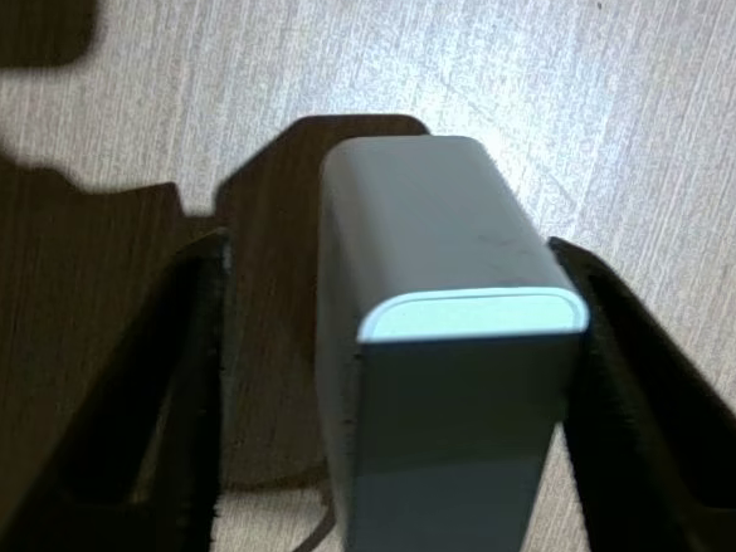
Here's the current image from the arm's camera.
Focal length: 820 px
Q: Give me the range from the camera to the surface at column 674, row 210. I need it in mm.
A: ~157 mm.
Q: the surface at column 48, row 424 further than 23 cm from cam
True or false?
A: False.
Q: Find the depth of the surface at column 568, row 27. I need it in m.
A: ~0.144 m.
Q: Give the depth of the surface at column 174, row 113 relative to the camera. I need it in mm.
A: ~137 mm.
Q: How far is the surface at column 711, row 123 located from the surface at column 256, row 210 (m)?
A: ~0.085 m.
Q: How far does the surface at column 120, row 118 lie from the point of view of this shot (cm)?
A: ~13.6 cm.
